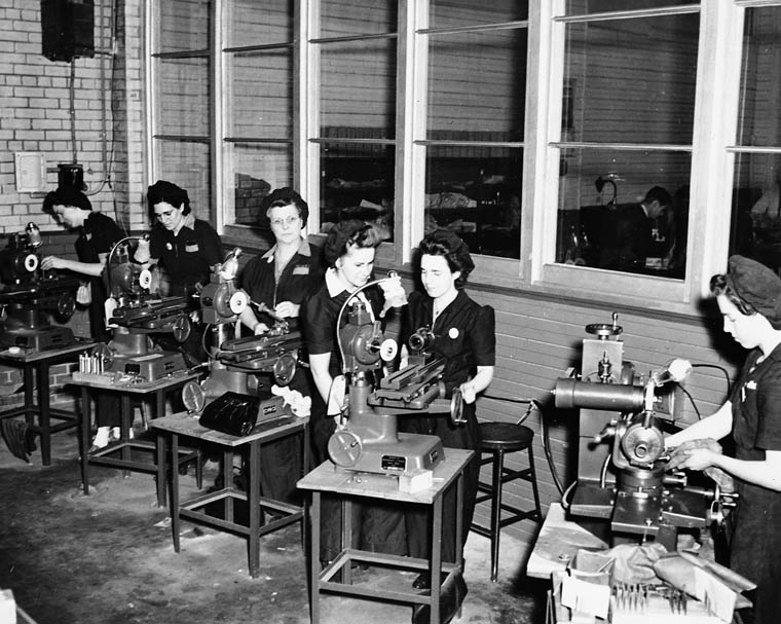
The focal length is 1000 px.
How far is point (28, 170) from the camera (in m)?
7.31
